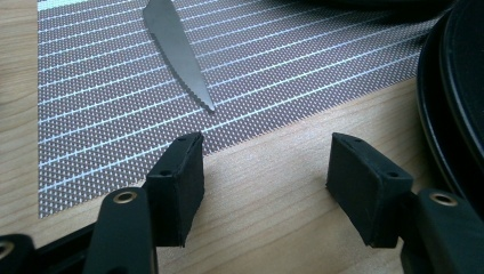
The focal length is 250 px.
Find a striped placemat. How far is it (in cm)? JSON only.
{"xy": [103, 114], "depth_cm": 12.5}
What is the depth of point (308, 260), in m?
0.09
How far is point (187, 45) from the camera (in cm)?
15.1
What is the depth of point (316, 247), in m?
0.09
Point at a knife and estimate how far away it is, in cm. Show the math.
Position in the image: (176, 51)
Edge pixels: (166, 63), (192, 51)
Apparent size = √((192 - 166)² + (63 - 51)²) = 29 px
Physical size ≈ 1.7 cm
Distance = focal length · physical size / apparent size = 250 · 1.7 / 29 = 14.7 cm
